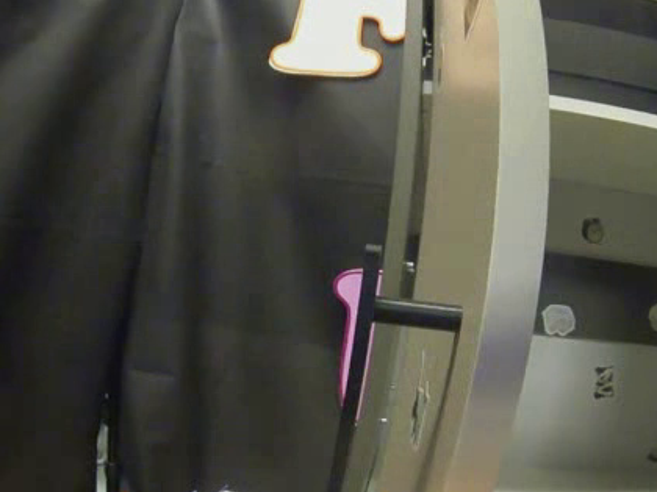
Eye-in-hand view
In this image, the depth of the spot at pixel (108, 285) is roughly 64.7 centimeters.
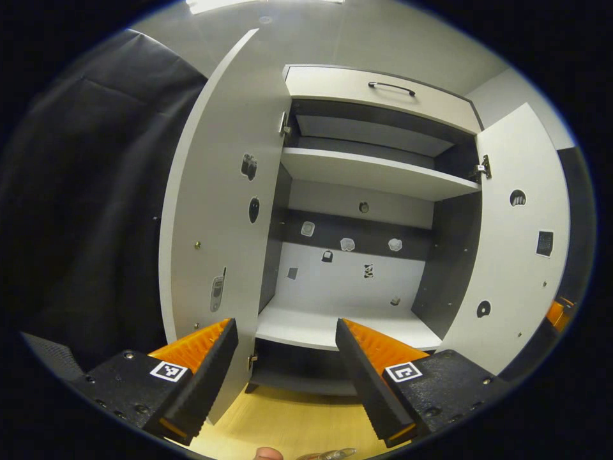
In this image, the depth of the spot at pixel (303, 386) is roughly 38.2 centimeters.
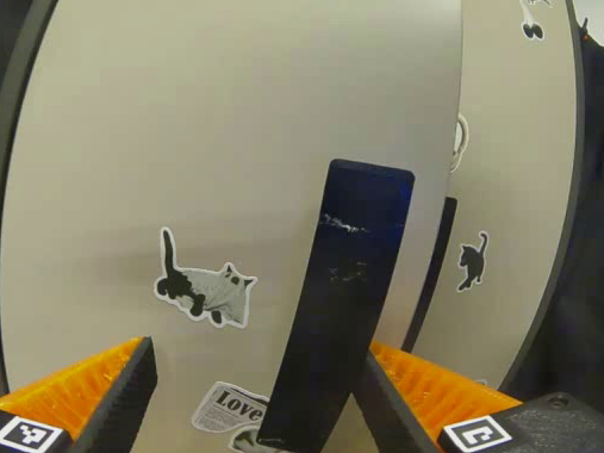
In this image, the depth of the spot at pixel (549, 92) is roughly 30.2 centimeters.
